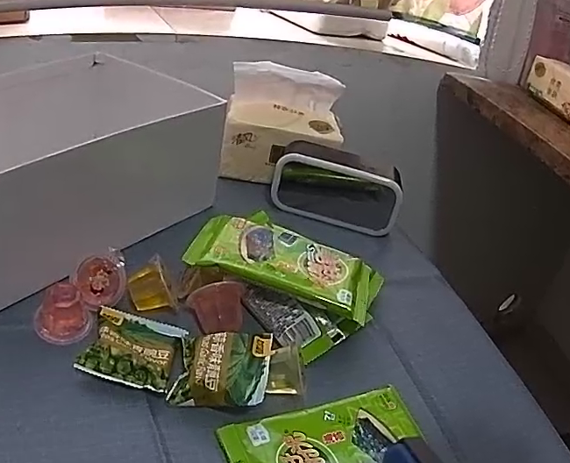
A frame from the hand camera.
<question>Depth of the spot at pixel (429, 402) from the viewer (cm)? Answer in a sentence.</question>
<answer>Relative to the camera, the spot at pixel (429, 402) sits at a depth of 40.7cm.</answer>
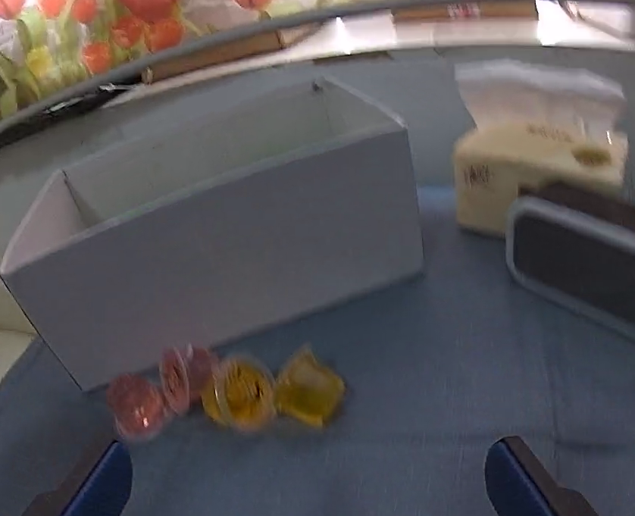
<question>Depth of the spot at pixel (365, 254) from the viewer (cm)? Answer in a sentence.</question>
<answer>Relative to the camera, the spot at pixel (365, 254) sits at a depth of 33.1cm.</answer>
